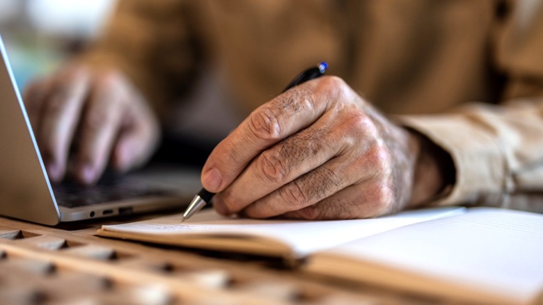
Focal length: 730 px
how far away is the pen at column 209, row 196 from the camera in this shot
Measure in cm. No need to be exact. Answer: 38 cm
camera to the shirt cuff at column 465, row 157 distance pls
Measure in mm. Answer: 419 mm
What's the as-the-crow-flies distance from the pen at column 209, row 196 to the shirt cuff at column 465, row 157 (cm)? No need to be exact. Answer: 15 cm
